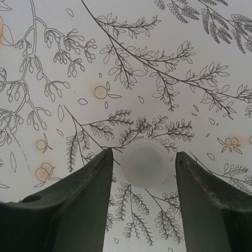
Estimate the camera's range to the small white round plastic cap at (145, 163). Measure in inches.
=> Roughly 6.5 in.
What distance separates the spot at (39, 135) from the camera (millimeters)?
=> Roughly 171 mm.
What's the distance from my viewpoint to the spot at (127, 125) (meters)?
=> Roughly 0.165 m.
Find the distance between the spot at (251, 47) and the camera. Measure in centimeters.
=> Roughly 15.6 cm.
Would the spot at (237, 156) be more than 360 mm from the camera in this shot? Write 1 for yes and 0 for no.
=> 0
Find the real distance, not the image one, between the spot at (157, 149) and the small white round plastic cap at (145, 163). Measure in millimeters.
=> Roughly 13 mm.
